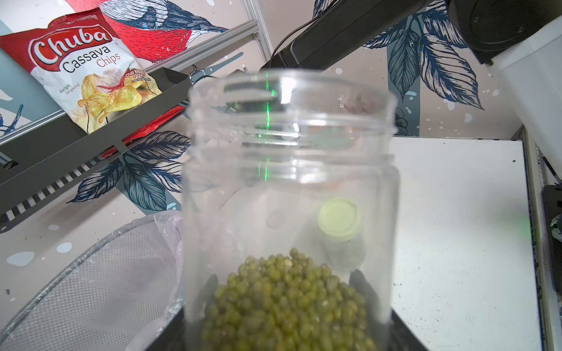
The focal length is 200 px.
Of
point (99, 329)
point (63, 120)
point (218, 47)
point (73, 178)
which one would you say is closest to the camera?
point (99, 329)

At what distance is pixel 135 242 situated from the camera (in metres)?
0.281

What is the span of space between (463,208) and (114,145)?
0.693 m

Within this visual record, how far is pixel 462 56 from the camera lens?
0.488 metres

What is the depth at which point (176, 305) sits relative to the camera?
15.4 centimetres

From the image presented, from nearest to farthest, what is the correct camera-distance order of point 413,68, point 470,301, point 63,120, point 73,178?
point 470,301 < point 73,178 < point 63,120 < point 413,68

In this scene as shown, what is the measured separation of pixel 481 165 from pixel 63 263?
0.989 m

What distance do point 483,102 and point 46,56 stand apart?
975 mm

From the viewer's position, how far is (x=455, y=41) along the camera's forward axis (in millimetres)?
480

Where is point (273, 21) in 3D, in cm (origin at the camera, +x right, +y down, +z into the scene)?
(-2.4, -50.4, 70.7)

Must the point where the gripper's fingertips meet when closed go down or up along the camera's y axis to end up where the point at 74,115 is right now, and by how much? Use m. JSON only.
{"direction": "up", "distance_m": 0.153}

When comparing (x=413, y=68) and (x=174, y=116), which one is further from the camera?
(x=413, y=68)

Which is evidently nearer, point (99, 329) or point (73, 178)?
point (99, 329)

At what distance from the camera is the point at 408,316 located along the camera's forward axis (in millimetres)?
311

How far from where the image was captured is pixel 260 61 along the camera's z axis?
78.7 centimetres

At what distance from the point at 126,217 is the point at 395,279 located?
65.7cm

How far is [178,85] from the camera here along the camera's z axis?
43.3cm

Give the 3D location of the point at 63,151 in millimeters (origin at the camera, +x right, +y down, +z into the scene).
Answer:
(-350, -30, 318)

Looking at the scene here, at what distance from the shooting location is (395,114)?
0.664 m

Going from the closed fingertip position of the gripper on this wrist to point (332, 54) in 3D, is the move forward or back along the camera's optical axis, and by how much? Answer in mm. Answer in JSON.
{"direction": "forward", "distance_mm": 163}

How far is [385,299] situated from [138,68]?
63.0 cm

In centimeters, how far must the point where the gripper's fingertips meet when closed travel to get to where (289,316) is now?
4.6

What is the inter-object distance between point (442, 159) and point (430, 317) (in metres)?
0.360

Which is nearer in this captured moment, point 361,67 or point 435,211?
point 435,211

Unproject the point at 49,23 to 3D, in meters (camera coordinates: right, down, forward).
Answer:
(-0.453, -0.272, 0.386)

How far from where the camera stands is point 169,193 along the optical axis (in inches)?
24.19

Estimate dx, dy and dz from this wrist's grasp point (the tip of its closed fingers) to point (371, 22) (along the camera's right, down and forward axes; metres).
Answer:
(0.103, -0.207, 0.127)
